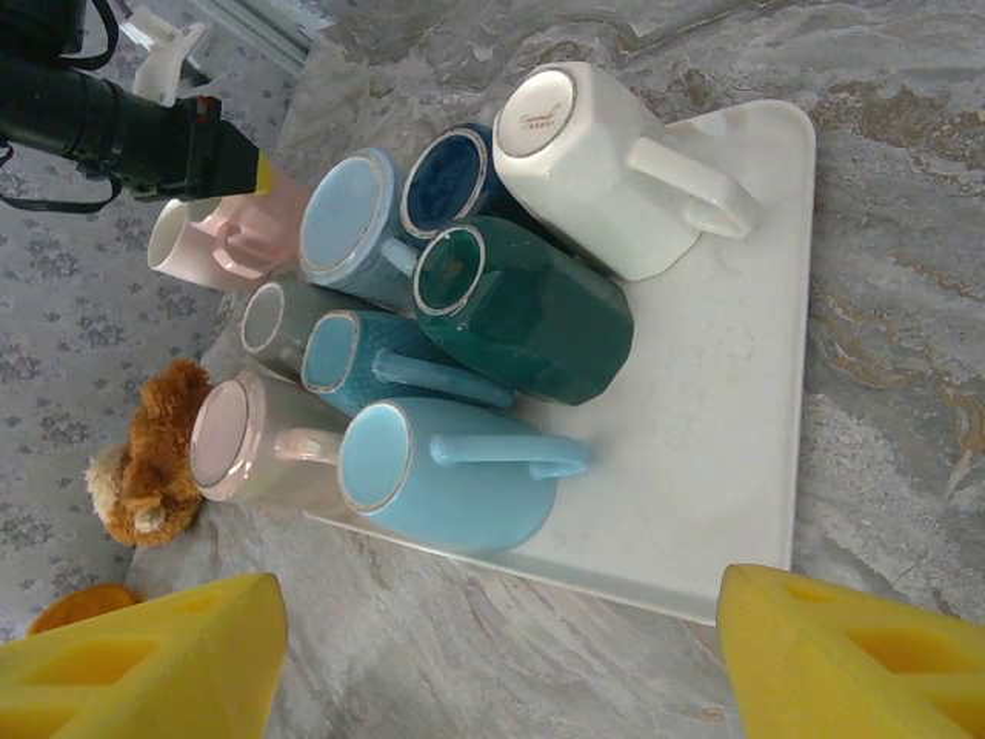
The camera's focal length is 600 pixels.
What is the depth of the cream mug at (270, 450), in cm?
38.7
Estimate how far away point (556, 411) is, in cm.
36.5
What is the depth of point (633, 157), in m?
0.28
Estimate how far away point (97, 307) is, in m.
0.66
